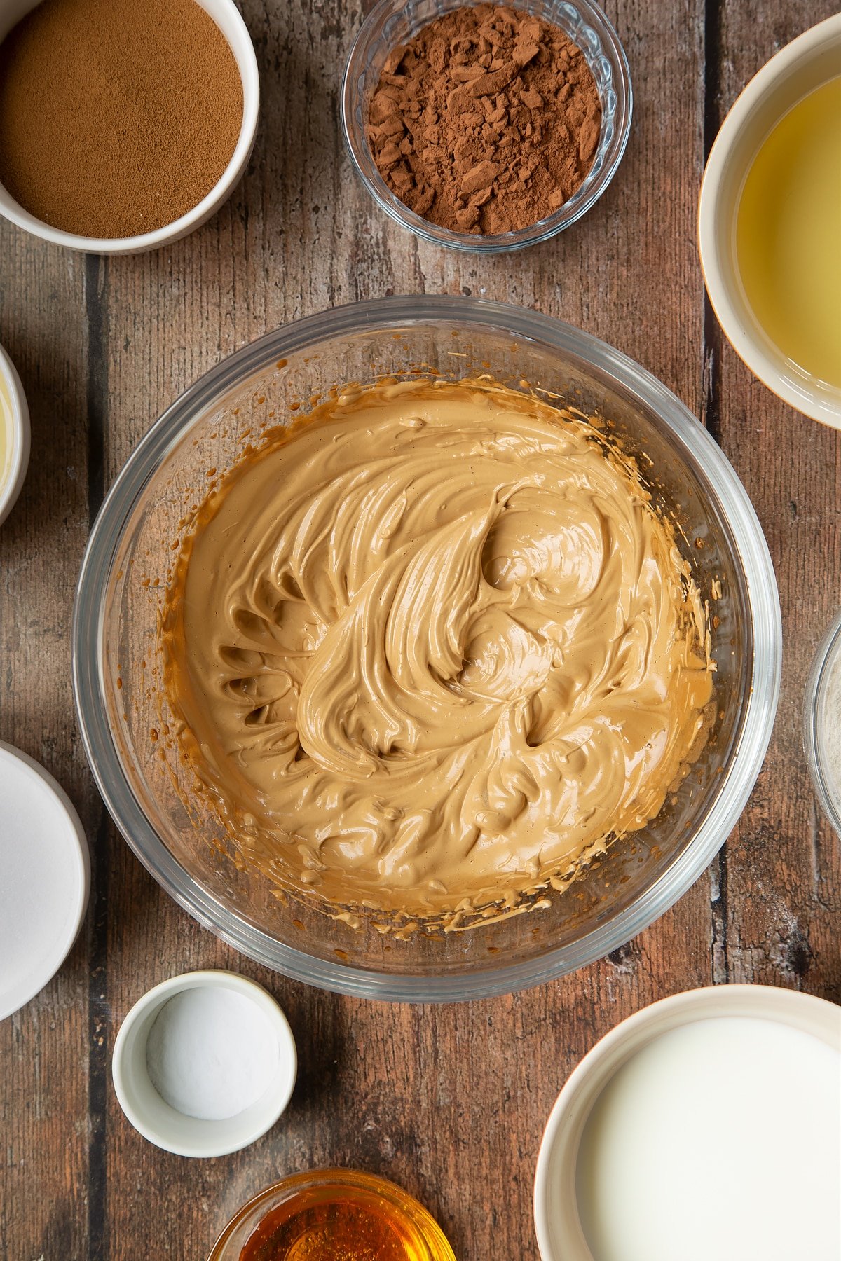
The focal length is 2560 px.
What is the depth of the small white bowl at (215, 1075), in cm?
88.7
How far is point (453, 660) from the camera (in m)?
0.872
